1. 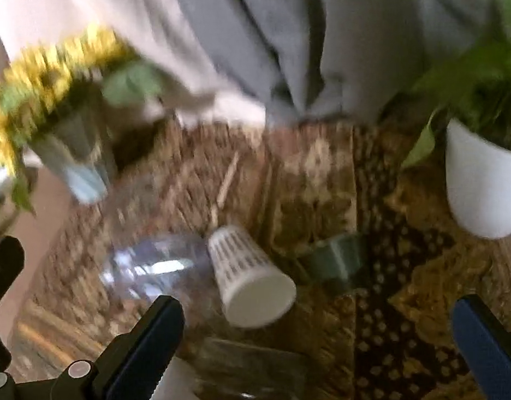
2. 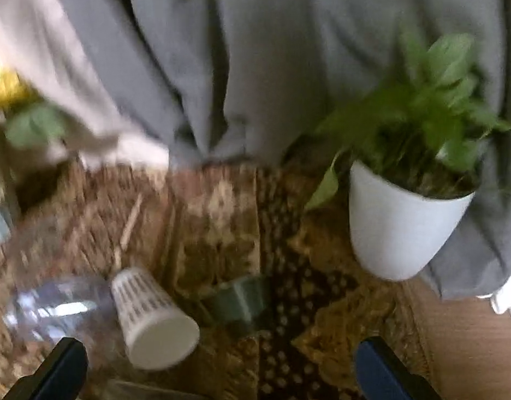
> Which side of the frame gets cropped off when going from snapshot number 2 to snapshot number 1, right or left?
Right.
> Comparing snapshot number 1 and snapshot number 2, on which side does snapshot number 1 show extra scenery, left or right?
Left.
